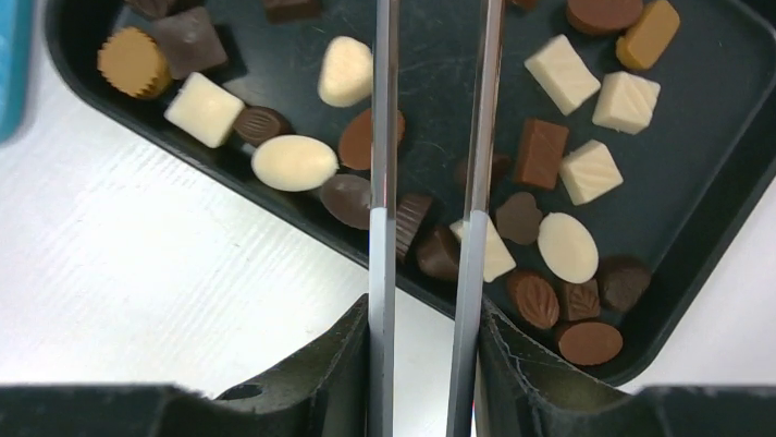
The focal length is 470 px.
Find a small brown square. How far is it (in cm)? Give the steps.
Pixel: (185, 32)
Opposite edges: (177, 15), (202, 71)
Size in the image = sqrt((202 - 177)^2 + (71 - 15)^2) = 61 px
True size ≈ 2.7 cm
Distance = focal length * true size / size in the image = 470 * 2.7 / 61 = 20.8 cm
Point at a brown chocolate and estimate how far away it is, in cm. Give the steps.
Pixel: (541, 149)
Opposite edges: (532, 185), (548, 123)
Size in the image = sqrt((548 - 532)^2 + (185 - 123)^2) = 64 px
True size ≈ 3.3 cm
Distance = focal length * true size / size in the image = 470 * 3.3 / 64 = 24.2 cm
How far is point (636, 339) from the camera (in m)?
0.257
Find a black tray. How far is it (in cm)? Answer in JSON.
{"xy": [747, 72], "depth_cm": 25.9}
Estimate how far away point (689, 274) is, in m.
0.251
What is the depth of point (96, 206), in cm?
24.2
